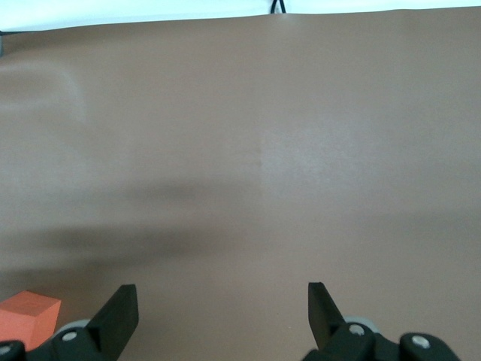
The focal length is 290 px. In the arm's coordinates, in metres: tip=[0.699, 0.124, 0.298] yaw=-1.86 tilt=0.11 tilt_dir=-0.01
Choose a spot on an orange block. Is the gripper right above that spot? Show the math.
Orange block: pixel (28, 315)
Spot straight below the gripper: (239, 217)
Gap right in the image ≈ -0.295 m
Gap up in the image ≈ -0.124 m
Image right, in the arm's axes = (cos(yaw), sin(yaw)) = (cos(-1.86), sin(-1.86)) = (-0.285, -0.958)
Image up, in the arm's axes = (-sin(yaw), cos(yaw)) = (0.958, -0.285)
Move = gap right × image right + gap up × image up = -0.295 × (-0.285, -0.958) + (-0.124) × (0.958, -0.285) = (-0.035, 0.318) m
Goal = tip + move = (0.699, 0.124) + (-0.035, 0.318) = (0.664, 0.442) m
Length of the move = √((-0.035)² + 0.318²) = 0.320 m
Lined up (within 0.02 m)? 0.320 ≥ 0.02, so no
